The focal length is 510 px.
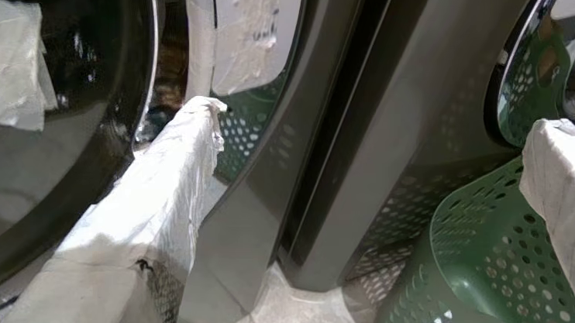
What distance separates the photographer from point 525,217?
65.7 centimetres

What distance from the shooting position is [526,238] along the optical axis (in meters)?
0.66

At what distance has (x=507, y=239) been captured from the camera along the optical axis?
0.70m

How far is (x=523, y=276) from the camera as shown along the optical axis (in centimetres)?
69.6

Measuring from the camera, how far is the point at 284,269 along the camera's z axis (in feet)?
2.38

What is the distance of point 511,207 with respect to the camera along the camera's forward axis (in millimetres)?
665

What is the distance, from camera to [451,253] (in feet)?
2.54

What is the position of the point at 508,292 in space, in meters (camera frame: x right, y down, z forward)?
(0.334, 0.198, 0.741)

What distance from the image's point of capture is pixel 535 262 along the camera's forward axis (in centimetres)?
66.2

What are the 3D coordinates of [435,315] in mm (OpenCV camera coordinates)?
(149, 156, 501)

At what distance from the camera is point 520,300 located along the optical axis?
2.374 ft

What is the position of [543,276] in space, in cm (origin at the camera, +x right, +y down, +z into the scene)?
(34.4, 15.5, 65.5)
